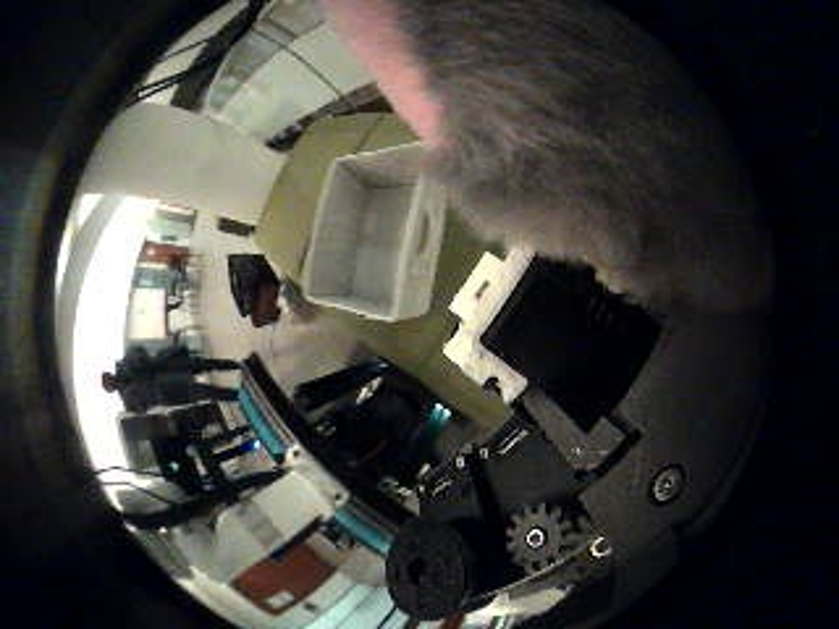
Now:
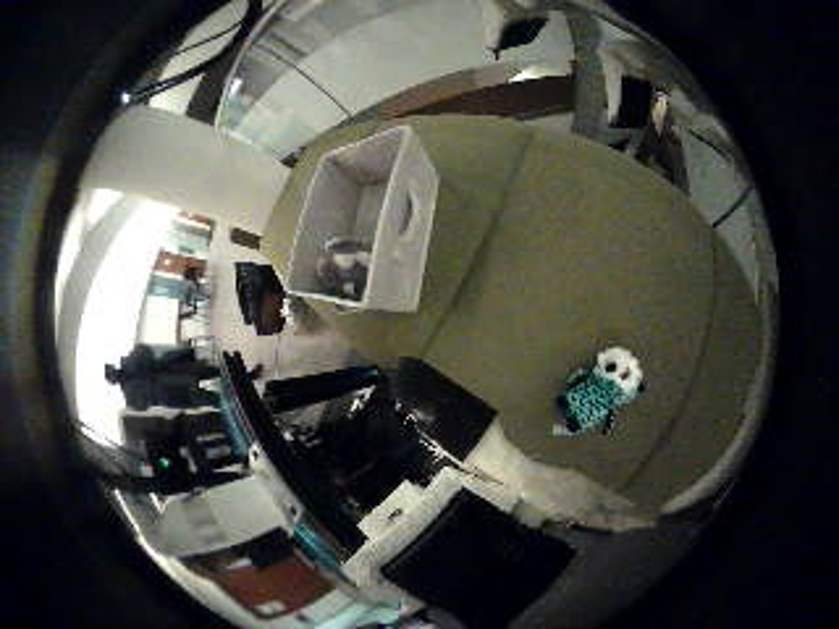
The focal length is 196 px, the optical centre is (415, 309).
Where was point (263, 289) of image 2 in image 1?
[259, 282]
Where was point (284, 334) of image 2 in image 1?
[279, 324]
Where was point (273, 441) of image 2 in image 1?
[315, 441]
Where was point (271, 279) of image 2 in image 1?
[264, 269]
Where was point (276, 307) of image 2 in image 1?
[271, 299]
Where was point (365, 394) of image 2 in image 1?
[373, 384]
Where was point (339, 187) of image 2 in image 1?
[350, 191]
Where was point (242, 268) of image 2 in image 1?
[236, 261]
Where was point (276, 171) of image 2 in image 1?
[269, 161]
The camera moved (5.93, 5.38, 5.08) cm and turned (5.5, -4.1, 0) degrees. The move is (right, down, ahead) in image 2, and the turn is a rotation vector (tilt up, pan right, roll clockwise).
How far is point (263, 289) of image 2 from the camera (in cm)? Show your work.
Match in image 1: (259, 282)
Lens distortion: too large to triangulate
Depth by eye ≈ 100.5 cm
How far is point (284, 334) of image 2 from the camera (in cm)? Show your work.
Match in image 1: (279, 324)
Lens distortion: too large to triangulate
Depth by eye ≈ 146.0 cm
